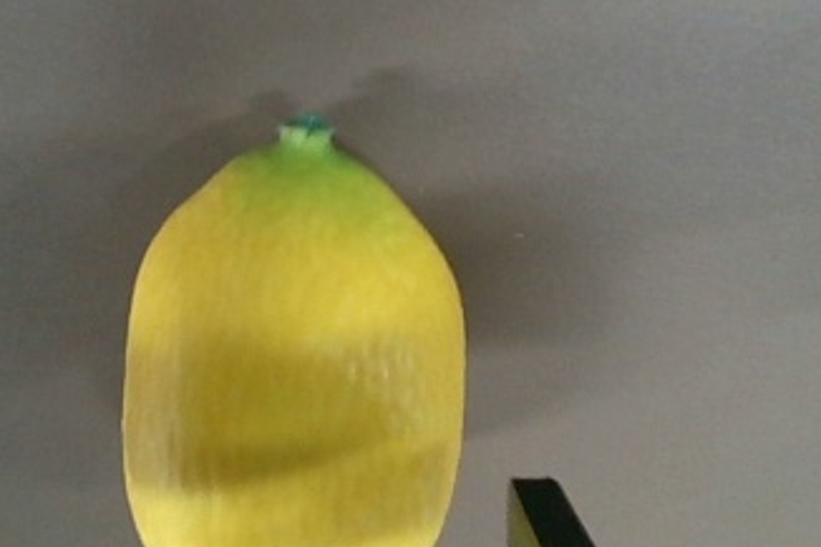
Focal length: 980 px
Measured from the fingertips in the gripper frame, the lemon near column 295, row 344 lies 1.2 cm to the right, 3.0 cm up and 1.1 cm back.
